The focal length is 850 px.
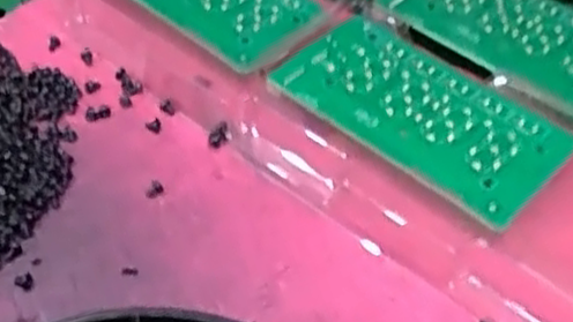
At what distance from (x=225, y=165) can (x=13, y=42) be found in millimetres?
115

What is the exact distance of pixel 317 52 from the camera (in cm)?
34.0

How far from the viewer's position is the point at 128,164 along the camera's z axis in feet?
1.041

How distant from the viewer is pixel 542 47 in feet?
1.174

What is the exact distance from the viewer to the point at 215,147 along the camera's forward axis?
328 mm

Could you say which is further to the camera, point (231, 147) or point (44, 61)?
point (44, 61)

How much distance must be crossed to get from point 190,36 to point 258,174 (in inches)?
2.98

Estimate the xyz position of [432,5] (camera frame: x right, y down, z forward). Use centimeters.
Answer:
(6.3, -6.8, 37.1)

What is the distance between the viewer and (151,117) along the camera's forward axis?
335 mm

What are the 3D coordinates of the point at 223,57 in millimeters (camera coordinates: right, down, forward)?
(-26, -43, 348)

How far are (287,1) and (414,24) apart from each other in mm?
58

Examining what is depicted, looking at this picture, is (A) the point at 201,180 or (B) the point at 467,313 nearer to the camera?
(B) the point at 467,313

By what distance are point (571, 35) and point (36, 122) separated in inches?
8.80

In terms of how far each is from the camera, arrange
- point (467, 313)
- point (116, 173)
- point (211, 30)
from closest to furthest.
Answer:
point (467, 313) < point (116, 173) < point (211, 30)

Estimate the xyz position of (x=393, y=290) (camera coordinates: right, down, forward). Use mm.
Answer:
(35, 42, 287)

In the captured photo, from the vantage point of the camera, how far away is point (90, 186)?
0.311 meters

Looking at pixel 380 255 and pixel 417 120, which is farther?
pixel 417 120

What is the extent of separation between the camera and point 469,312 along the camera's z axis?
28.3 centimetres

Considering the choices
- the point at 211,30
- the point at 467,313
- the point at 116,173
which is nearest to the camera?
the point at 467,313

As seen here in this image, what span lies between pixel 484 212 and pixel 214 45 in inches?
5.11

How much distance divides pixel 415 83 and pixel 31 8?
17.4 cm

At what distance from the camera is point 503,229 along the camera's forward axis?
0.294 m

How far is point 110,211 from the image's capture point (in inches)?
11.91
